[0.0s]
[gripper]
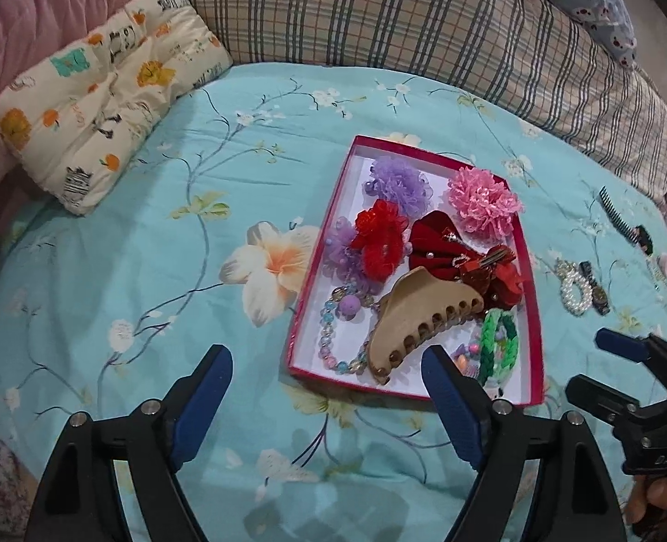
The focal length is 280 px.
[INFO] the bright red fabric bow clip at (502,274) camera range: 21.3 cm
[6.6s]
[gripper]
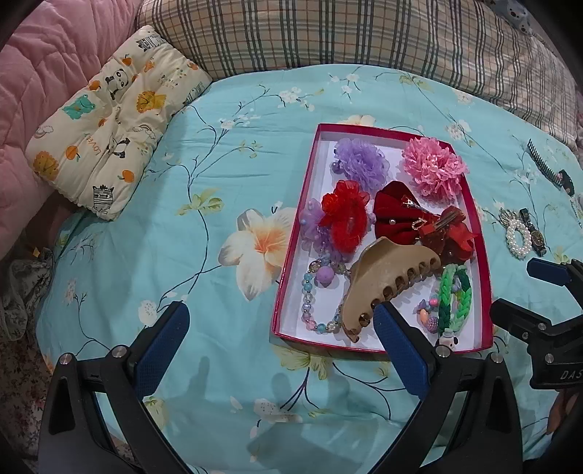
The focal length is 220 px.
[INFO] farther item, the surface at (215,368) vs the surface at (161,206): the surface at (161,206)
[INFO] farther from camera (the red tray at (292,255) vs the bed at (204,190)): the bed
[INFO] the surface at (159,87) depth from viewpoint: 36.0 cm
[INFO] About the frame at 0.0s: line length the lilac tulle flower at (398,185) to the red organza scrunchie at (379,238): 9.2 cm
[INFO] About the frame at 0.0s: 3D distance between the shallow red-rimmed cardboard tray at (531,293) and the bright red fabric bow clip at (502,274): 5.5 cm
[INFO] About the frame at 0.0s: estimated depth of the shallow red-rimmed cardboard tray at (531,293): 22.8 cm
